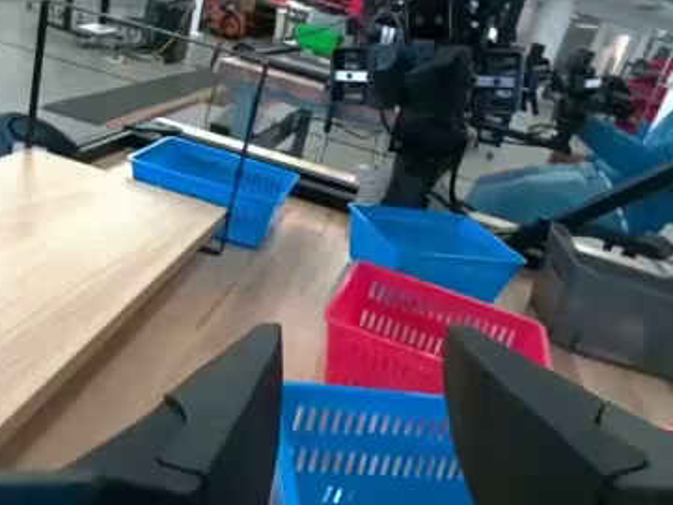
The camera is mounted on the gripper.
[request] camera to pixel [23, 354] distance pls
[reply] 0.292 meters
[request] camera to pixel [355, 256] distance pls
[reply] 0.619 meters
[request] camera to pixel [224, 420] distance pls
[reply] 0.069 meters
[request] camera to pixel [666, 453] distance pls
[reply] 0.063 meters
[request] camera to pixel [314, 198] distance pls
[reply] 0.786 meters
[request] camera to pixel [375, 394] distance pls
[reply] 0.324 meters
